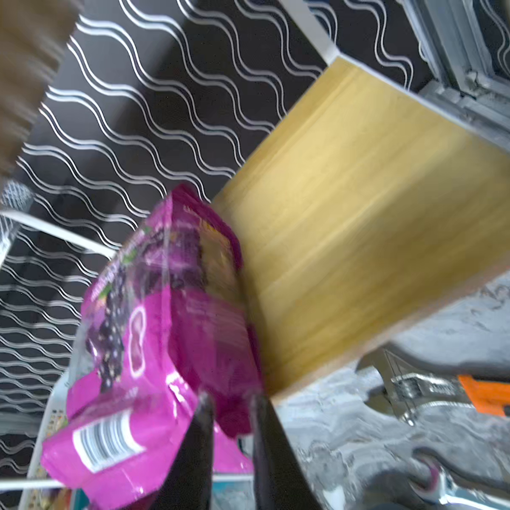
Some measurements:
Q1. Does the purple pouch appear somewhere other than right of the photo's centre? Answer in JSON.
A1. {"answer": "yes"}

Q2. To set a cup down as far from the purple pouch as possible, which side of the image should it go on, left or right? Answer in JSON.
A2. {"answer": "right"}

